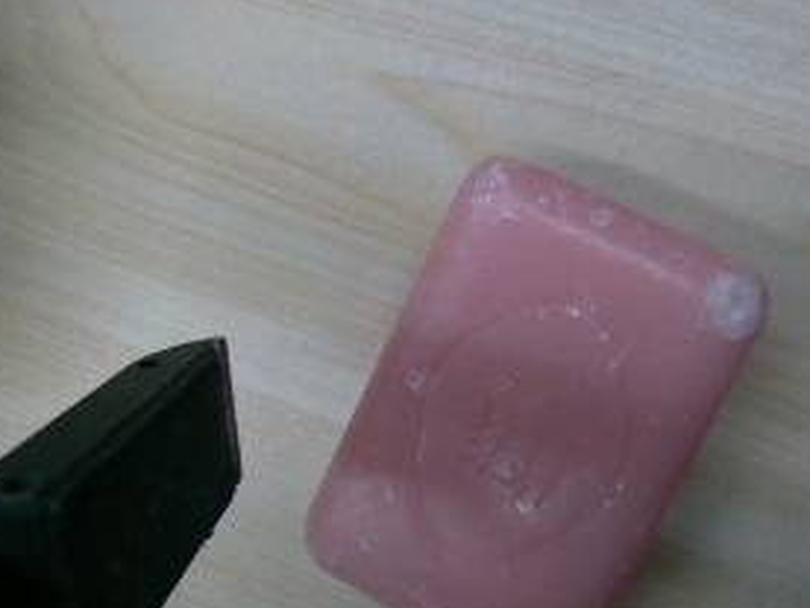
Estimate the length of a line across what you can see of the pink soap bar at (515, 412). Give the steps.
Actual size: about 4.9 cm
Edges: (385, 347), (674, 491)
Size in the image = sqrt((674 - 385)^2 + (491 - 347)^2) = 323 px
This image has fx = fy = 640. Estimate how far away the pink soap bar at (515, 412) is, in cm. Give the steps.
Distance = focal length * actual size / size in the image = 640 * 4.9 / 323 = 9.7 cm
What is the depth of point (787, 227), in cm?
11.8
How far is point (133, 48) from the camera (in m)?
0.14
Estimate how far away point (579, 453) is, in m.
0.10
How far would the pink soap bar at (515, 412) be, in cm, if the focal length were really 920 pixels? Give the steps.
Distance = focal length * actual size / size in the image = 920 * 4.9 / 323 = 14.0 cm
